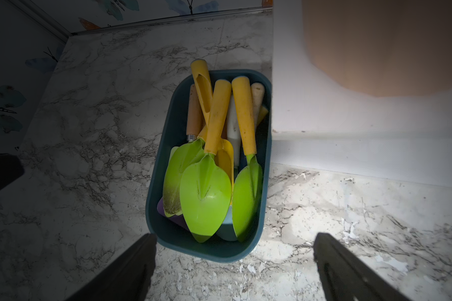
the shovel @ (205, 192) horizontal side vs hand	left
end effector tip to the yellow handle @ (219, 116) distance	0.17 m
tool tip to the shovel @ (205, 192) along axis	0.10 m
